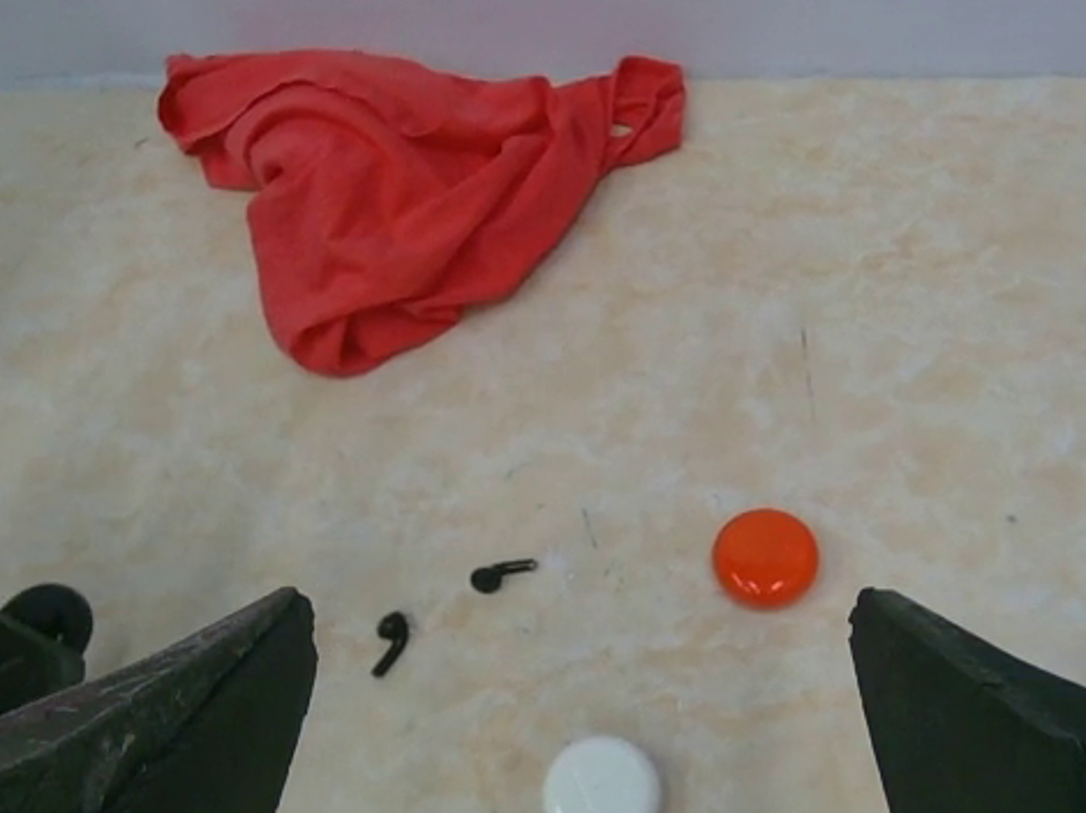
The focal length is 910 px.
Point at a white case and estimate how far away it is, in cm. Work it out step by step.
Location: (604, 795)
Endpoints: (541, 795), (661, 795)
Span in pixels = 661 - 541 = 120 px
True span ~ 5.0 cm
Distance from the camera = focal length * true span / span in pixels = 910 * 5.0 / 120 = 37.9 cm
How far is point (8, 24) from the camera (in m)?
0.73
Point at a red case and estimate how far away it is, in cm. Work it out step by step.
Location: (765, 557)
Endpoints: (712, 558), (819, 558)
Span in pixels = 819 - 712 = 107 px
True span ~ 4.8 cm
Distance from the camera = focal length * true span / span in pixels = 910 * 4.8 / 107 = 40.8 cm
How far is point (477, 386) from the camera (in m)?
0.52
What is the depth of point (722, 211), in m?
0.57
